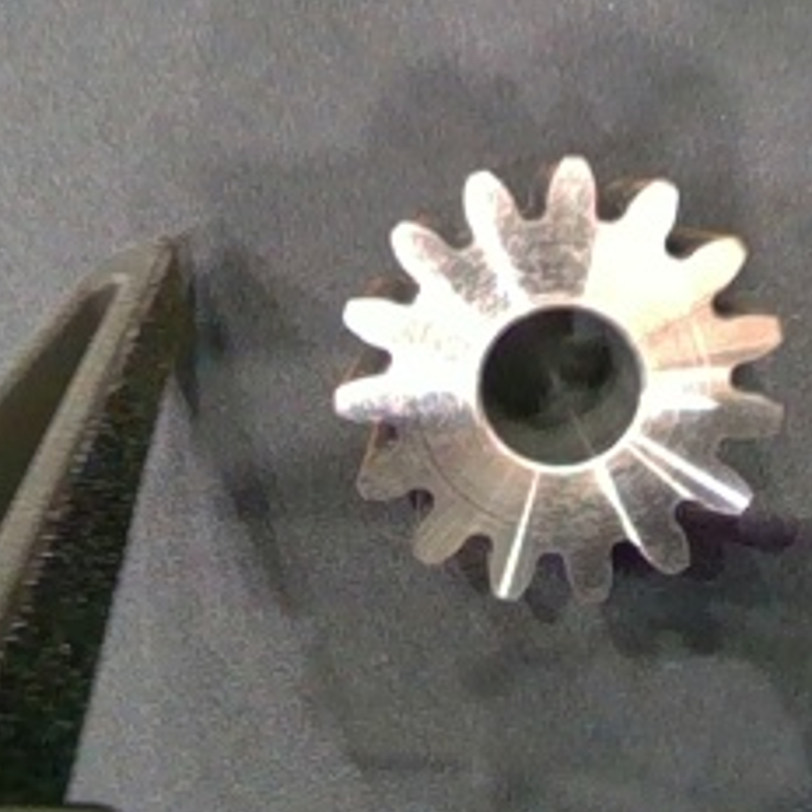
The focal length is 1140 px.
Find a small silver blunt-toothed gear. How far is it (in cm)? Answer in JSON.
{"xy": [554, 404], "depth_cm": 12.0}
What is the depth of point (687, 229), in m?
0.125
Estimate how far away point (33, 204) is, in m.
0.130
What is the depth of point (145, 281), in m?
0.112
